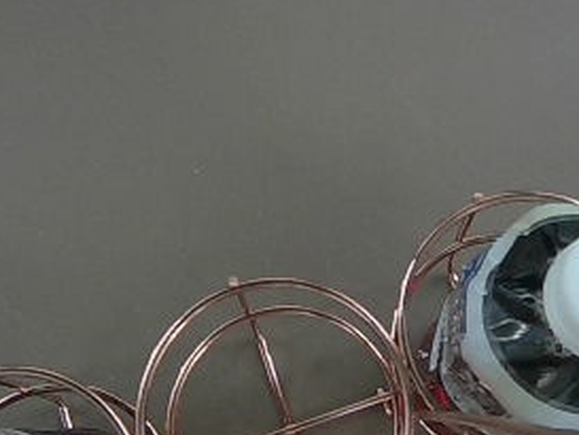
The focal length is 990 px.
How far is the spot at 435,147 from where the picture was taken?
Around 450 mm.
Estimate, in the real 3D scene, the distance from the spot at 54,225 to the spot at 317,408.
Around 141 mm.
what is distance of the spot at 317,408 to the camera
Around 421 mm.
